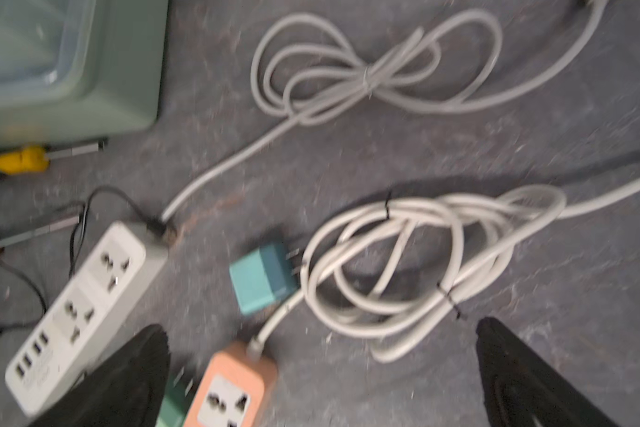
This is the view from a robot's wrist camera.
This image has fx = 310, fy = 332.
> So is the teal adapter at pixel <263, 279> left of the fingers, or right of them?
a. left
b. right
a
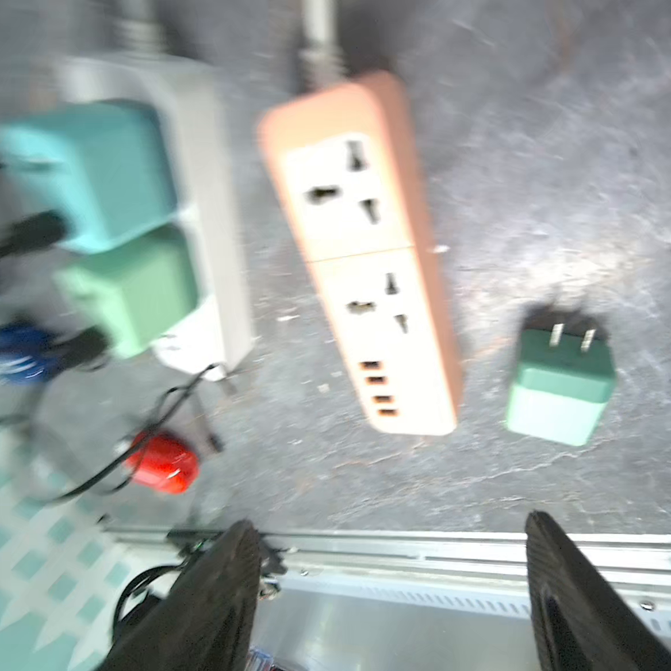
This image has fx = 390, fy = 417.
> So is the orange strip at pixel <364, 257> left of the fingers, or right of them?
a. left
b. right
a
